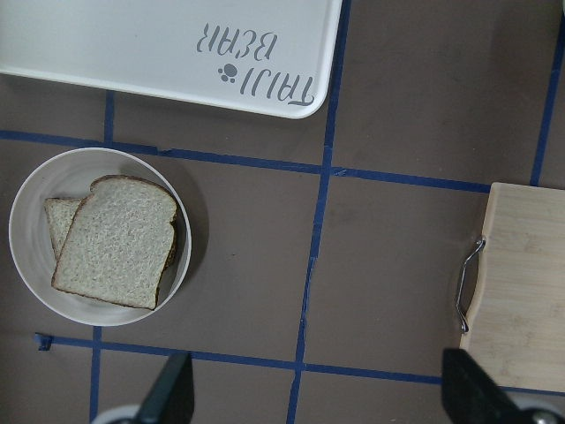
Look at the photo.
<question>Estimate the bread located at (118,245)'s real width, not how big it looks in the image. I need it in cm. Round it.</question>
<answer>10 cm</answer>
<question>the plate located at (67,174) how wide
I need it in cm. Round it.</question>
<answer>19 cm</answer>
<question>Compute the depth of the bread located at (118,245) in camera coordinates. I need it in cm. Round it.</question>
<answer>42 cm</answer>
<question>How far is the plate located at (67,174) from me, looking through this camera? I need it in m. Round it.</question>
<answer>0.45 m</answer>
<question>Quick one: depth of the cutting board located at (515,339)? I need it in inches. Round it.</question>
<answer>19 in</answer>
